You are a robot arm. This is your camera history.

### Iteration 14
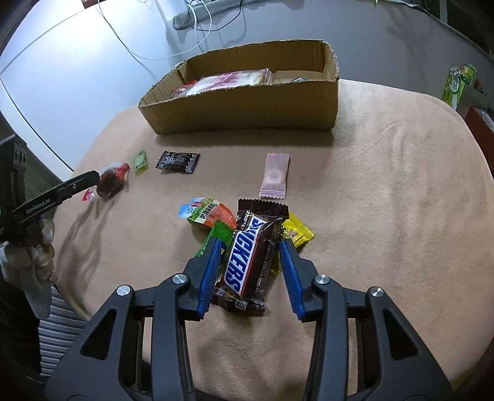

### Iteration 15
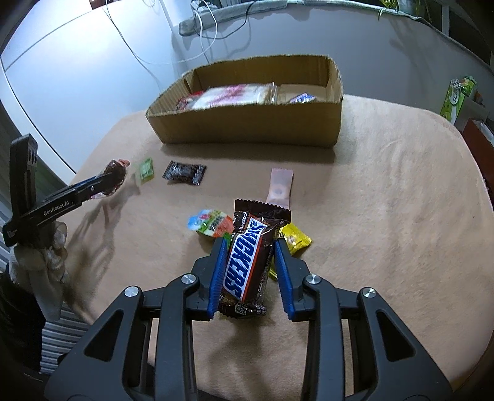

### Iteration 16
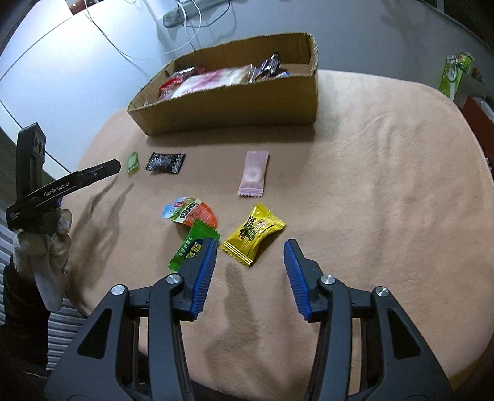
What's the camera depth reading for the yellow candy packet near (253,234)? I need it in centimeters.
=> 13.7 cm
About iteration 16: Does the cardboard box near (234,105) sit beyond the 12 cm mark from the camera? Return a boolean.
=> true
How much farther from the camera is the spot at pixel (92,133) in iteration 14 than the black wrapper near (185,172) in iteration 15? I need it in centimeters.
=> 15.1 cm
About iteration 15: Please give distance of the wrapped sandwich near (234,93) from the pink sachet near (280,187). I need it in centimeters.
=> 15.5 cm
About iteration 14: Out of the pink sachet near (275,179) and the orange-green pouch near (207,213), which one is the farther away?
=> the pink sachet
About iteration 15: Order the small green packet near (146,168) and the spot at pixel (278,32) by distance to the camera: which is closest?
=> the small green packet near (146,168)
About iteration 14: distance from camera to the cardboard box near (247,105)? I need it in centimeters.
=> 17.9 cm
